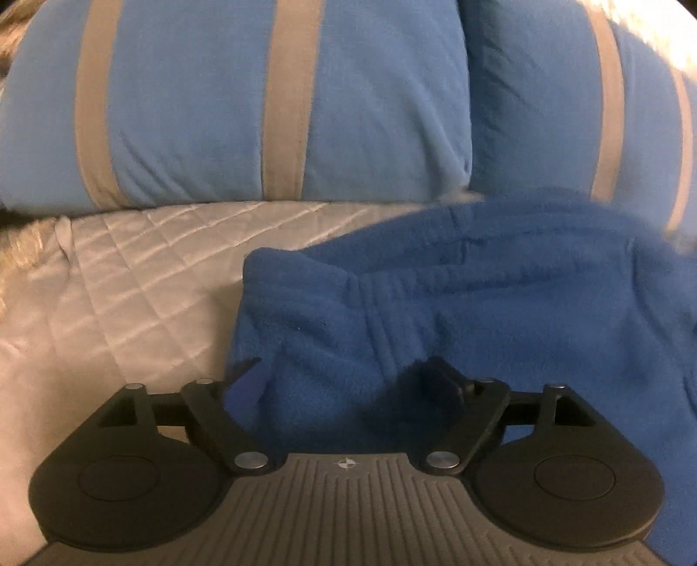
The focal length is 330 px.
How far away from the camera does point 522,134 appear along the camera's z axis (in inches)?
10.50

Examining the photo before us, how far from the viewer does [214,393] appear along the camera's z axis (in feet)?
0.300

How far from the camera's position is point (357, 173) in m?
0.290

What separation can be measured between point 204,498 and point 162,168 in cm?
30.1

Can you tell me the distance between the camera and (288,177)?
29.1cm

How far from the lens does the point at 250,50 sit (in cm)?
20.8

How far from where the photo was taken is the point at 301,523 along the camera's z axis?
0.044 m

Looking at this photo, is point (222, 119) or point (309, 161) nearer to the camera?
point (222, 119)

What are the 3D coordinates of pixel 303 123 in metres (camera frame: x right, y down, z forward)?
(-0.038, -0.144, 0.251)

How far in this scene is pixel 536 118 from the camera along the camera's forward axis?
0.254m

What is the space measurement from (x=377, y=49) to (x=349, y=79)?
0.128ft

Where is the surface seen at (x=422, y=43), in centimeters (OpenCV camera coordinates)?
(6.7, -22.3, 22.3)

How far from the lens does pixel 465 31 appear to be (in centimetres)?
23.8

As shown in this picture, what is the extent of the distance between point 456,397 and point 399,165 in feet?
0.784

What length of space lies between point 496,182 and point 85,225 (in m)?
0.410

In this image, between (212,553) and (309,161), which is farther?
(309,161)

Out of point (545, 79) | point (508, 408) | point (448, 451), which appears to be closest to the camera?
point (448, 451)

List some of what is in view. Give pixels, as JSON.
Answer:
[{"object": "quilted pale bedspread", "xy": [109, 283]}, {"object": "dark blue fleece garment", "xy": [479, 305]}]
